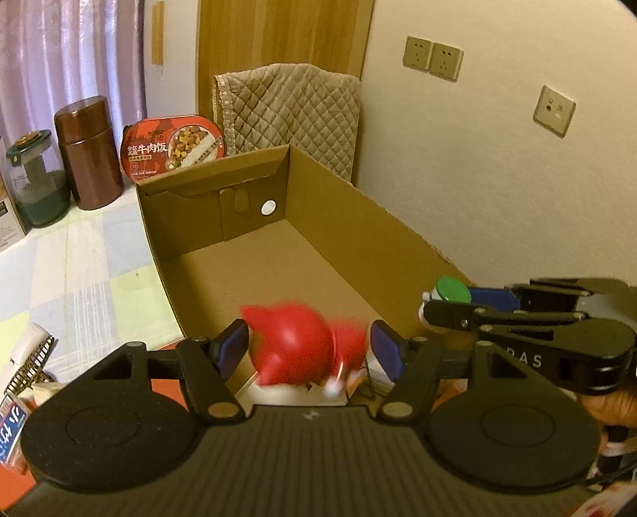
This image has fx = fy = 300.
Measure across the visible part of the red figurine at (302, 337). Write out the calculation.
True span ≈ 3.7 cm
Edge pixels: (294, 384), (308, 306)
Span in pixels = sqrt((308 - 294)^2 + (384 - 306)^2) = 79 px
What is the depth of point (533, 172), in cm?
52.0
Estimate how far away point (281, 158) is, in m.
0.388
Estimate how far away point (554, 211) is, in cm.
50.5
